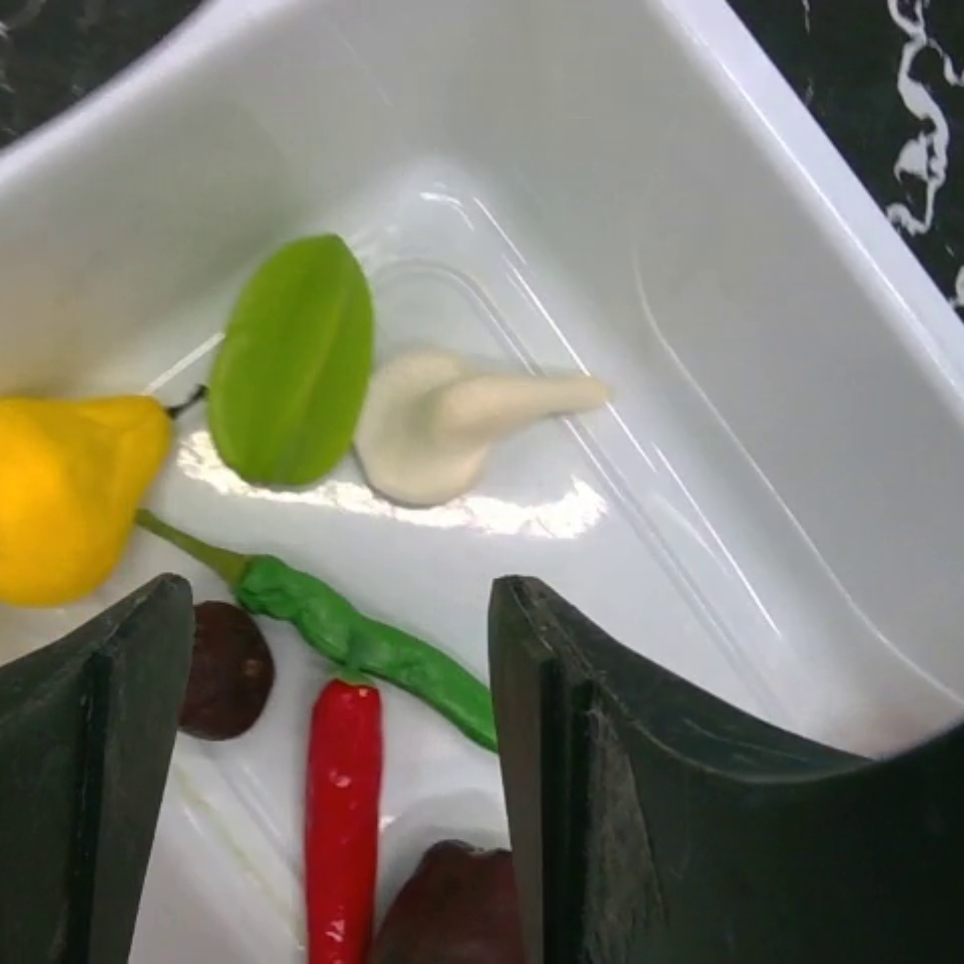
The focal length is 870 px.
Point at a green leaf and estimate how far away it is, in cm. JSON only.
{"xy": [290, 360], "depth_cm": 31.1}
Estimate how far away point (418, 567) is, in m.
0.353
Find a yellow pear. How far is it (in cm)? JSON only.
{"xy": [37, 493], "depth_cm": 28.2}
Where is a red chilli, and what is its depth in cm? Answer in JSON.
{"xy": [344, 806], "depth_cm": 32.5}
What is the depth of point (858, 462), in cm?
27.9
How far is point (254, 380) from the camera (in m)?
0.314
